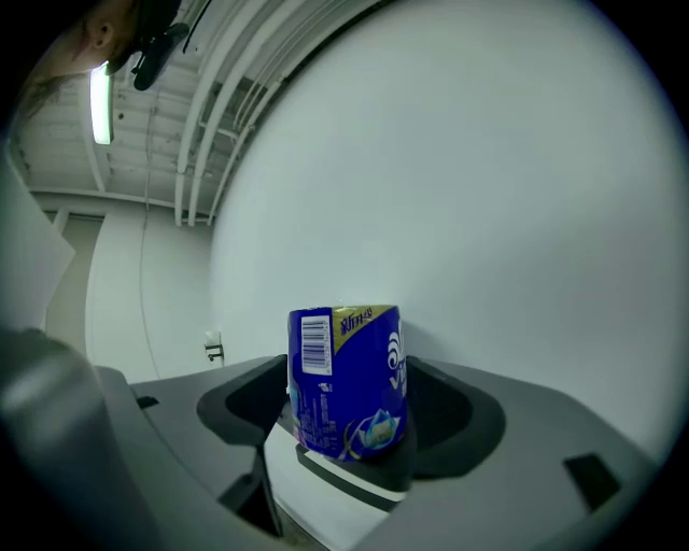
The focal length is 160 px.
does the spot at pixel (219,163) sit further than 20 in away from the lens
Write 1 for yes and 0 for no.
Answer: 1
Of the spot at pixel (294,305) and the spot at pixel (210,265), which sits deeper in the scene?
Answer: The spot at pixel (210,265), it's more distant.
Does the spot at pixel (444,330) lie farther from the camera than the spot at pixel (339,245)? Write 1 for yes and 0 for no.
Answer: 0
